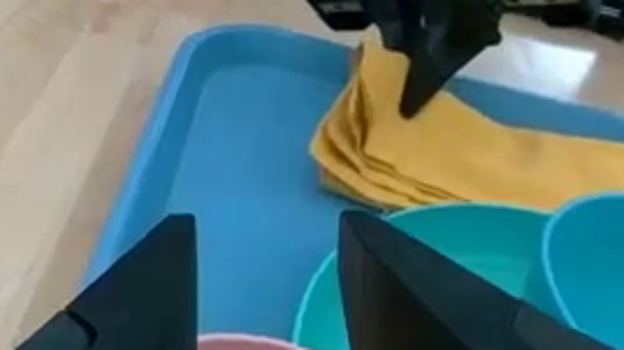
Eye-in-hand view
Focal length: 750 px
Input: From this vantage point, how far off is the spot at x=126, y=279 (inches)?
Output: 3.2 in
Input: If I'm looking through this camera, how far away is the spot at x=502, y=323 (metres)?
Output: 0.076 m
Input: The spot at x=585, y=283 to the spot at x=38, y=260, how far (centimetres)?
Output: 23.9 cm
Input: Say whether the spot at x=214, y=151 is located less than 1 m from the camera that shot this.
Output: yep
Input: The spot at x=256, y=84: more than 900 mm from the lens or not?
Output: nope
